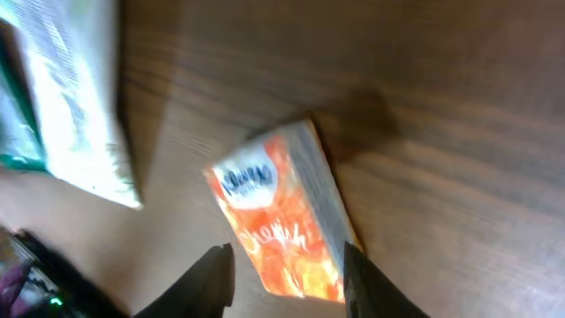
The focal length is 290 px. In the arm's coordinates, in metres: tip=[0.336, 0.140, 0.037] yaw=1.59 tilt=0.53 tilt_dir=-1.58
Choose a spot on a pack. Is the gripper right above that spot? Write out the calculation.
Pack: pixel (282, 222)
Going straight down, the gripper lands at: (315, 218)
Error right in the picture ~ -0.014 m
Error up in the picture ~ -0.005 m
Picture right, in the arm's axes = (cos(yaw), sin(yaw)) = (cos(1.59), sin(1.59)) = (-0.019, 1.000)
Picture up, in the arm's axes = (-sin(yaw), cos(yaw)) = (-1.000, -0.019)
Move = error right * picture right + error up * picture up = -0.014 * (-0.019, 1.000) + (-0.005) * (-1.000, -0.019) = (0.005, -0.014) m
New position = tip + move = (0.336, 0.140) + (0.005, -0.014) = (0.341, 0.126) m
Distance to move = sqrt(0.005**2 + (-0.014)**2) = 0.015 m
Lined up (within 0.02 m)? 0.015 < 0.02, so yes
